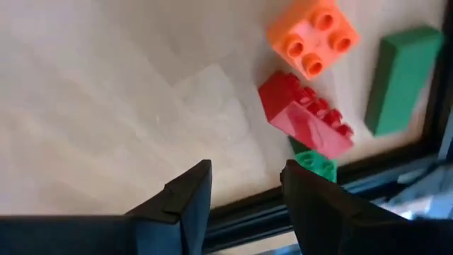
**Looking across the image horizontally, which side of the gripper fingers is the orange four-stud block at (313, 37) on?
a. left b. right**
b. right

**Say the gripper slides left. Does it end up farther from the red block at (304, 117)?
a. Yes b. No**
a. Yes

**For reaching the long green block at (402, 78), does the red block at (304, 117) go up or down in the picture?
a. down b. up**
b. up

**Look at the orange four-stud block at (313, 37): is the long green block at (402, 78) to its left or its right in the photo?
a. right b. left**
a. right

